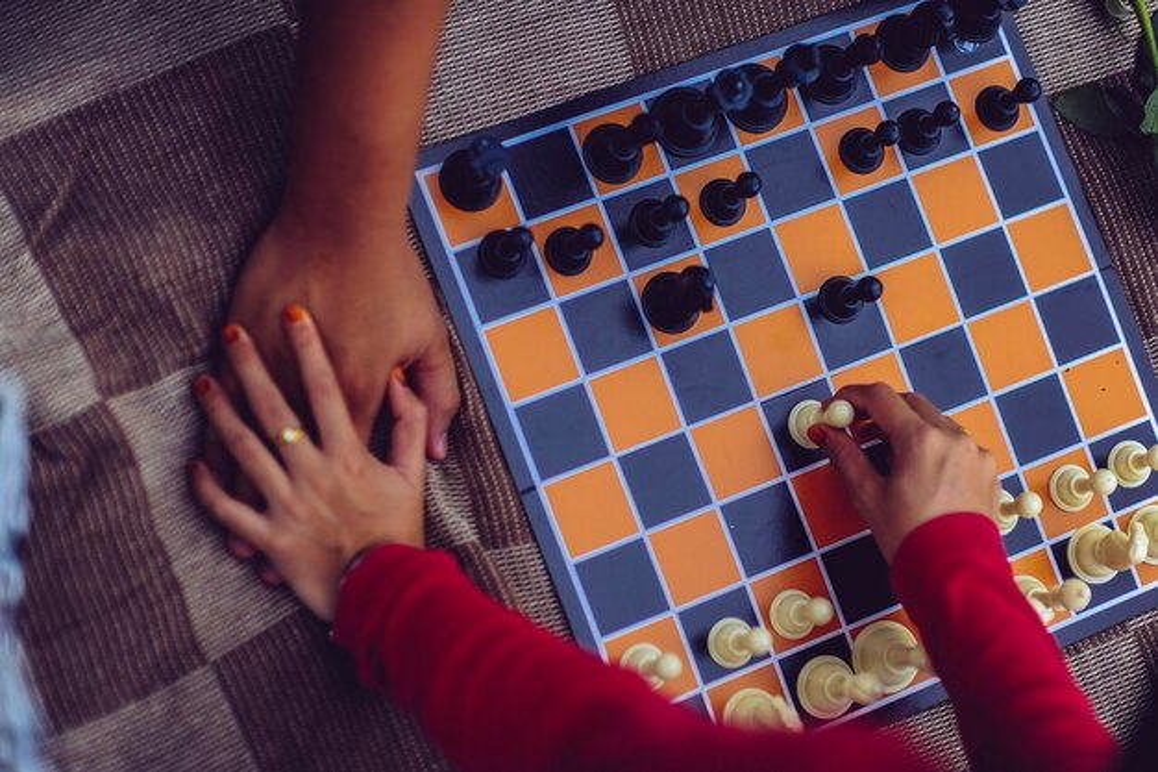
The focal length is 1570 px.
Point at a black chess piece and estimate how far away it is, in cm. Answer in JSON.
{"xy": [698, 113], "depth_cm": 97.6}
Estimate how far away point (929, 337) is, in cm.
103.4
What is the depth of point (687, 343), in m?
1.004
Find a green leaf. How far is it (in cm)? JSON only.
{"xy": [1092, 112], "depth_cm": 106.4}
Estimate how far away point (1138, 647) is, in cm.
104.9
